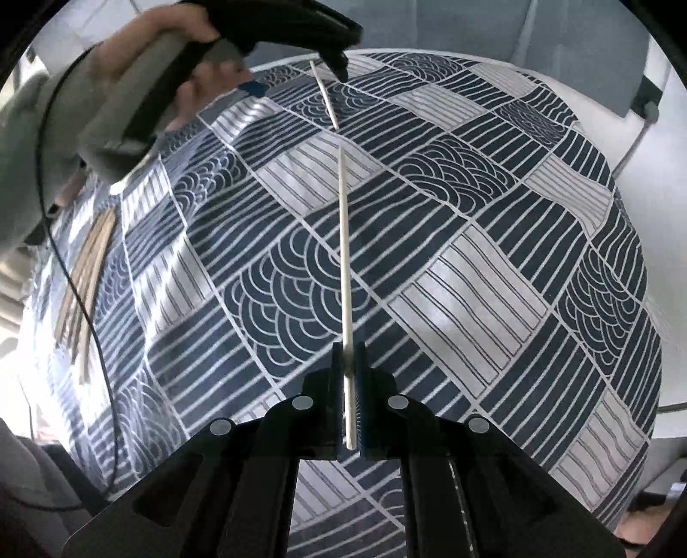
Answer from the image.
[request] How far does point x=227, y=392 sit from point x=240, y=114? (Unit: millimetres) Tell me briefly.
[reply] As the crow flies, point x=240, y=114 to point x=227, y=392 is 290 mm.
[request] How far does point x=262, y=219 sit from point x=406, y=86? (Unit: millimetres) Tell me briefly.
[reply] As the crow flies, point x=406, y=86 to point x=262, y=219 is 215 mm.
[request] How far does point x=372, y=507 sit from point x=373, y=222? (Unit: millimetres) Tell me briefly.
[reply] As the crow flies, point x=373, y=222 to point x=372, y=507 is 167 mm.
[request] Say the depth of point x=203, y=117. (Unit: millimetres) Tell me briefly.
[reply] Point x=203, y=117 appears at a camera distance of 268 mm.
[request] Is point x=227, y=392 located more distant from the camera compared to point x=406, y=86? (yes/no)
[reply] No.
